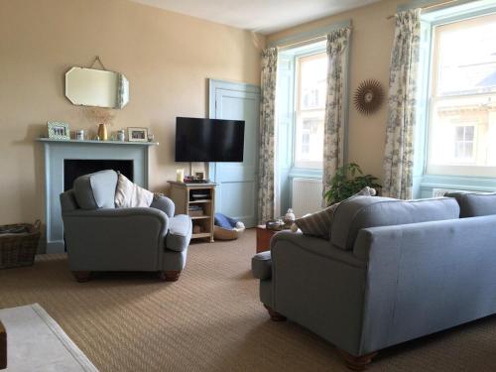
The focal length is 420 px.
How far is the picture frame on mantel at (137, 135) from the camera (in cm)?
513.7
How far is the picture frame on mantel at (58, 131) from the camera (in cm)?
454.7
